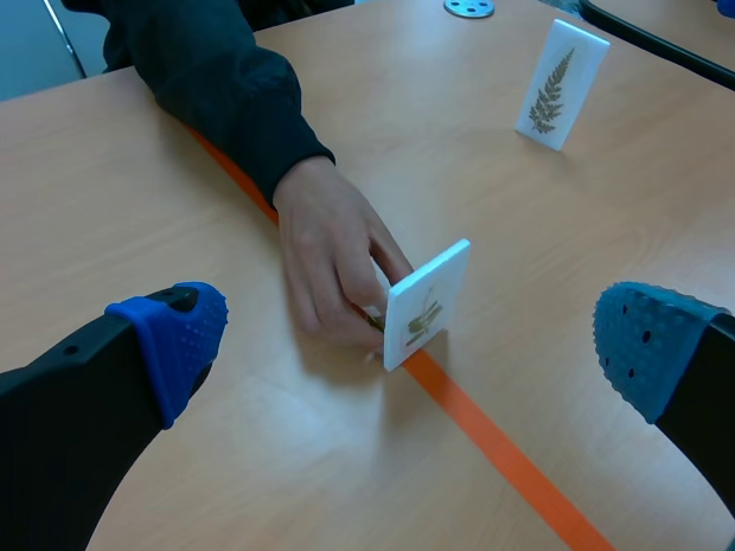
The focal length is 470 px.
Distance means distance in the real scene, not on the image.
> Calculate the distance from point column 56, row 175 to point column 181, row 360. Roughly is fine. Write numbers in words.
forty-three centimetres
> Please report the distance between the lens and point column 306, row 337. Roughly is fine. Write numbers in words.
thirty-three centimetres
> How big is the depth gap between point column 56, row 175 and point column 231, row 393? Roughly is fine. Write numbers in words.
twelve centimetres
